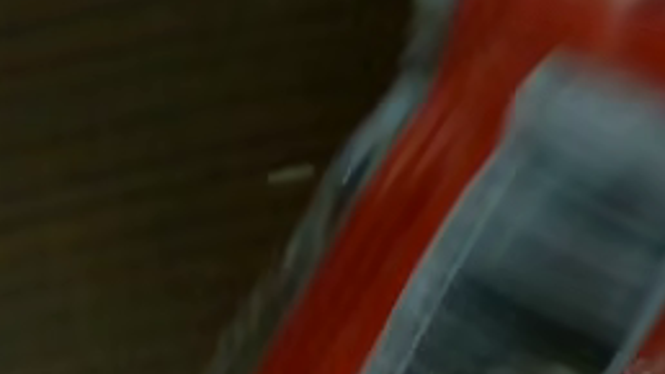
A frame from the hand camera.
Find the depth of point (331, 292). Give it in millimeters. The depth of point (331, 292) is 80 millimeters.
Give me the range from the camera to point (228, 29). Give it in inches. From where the picture was taken, point (228, 29) is about 3.7 inches away.
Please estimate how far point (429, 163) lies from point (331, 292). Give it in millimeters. The Euclidean distance from point (429, 163) to point (331, 292) measures 16 millimeters.
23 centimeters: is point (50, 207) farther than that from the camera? No.
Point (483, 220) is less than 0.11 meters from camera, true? Yes.
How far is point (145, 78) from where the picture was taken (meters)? From the viewpoint of this photo, point (145, 78) is 0.096 meters away.
